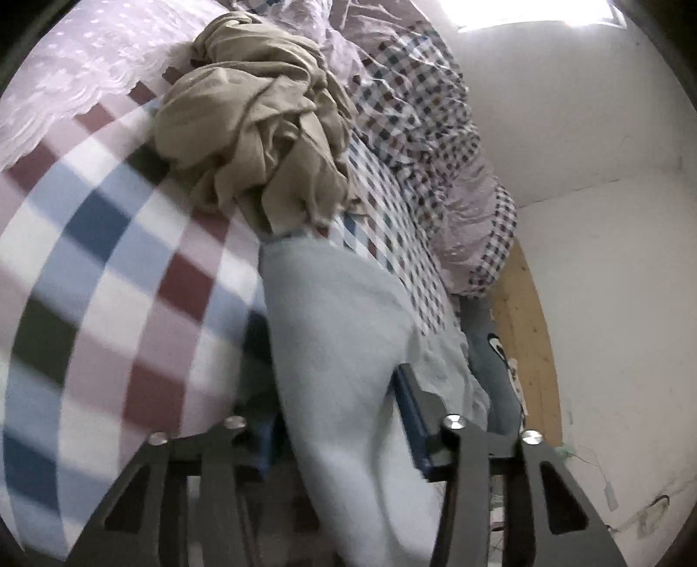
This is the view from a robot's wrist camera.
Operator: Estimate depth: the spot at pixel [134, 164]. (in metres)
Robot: 0.088 metres
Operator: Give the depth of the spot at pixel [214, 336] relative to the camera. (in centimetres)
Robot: 11.3 centimetres
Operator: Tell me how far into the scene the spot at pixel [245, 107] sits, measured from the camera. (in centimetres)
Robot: 11.0 centimetres
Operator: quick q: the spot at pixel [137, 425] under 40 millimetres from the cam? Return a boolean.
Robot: false
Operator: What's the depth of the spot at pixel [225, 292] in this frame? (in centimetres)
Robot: 12.5 centimetres
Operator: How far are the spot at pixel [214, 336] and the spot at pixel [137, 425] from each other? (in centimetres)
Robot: 5.5 centimetres
